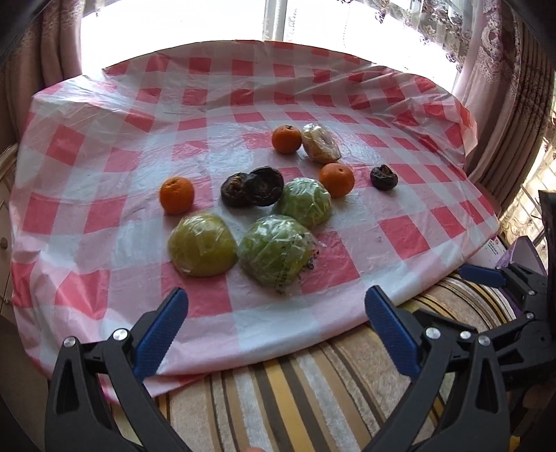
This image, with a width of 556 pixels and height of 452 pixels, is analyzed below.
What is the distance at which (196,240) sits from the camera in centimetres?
15.8

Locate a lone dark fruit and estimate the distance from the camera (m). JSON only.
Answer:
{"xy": [383, 177], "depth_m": 0.255}

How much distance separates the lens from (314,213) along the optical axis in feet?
0.635

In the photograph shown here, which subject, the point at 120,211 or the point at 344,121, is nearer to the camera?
the point at 120,211

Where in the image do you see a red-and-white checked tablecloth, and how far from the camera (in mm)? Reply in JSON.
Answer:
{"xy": [104, 216], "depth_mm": 194}

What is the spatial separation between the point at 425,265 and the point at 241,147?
0.290 meters

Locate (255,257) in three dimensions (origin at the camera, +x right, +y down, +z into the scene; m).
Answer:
(-0.016, 0.021, 0.158)

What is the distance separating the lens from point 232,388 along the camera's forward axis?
11.1 centimetres

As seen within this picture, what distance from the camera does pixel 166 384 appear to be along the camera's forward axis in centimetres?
10.4

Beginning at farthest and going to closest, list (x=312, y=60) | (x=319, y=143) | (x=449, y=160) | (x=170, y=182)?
1. (x=312, y=60)
2. (x=449, y=160)
3. (x=319, y=143)
4. (x=170, y=182)

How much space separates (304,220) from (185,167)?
0.178 meters

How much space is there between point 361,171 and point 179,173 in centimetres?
25.3

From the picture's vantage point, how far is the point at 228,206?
0.219m

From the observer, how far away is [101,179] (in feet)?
0.734

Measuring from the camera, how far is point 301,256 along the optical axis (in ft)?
0.501

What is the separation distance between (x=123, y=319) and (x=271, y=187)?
0.178 meters

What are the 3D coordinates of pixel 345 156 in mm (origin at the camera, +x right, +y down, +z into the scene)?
(109, -113, 311)

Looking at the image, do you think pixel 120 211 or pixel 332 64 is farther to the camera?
pixel 332 64

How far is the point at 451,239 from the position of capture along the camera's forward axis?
8.69 inches
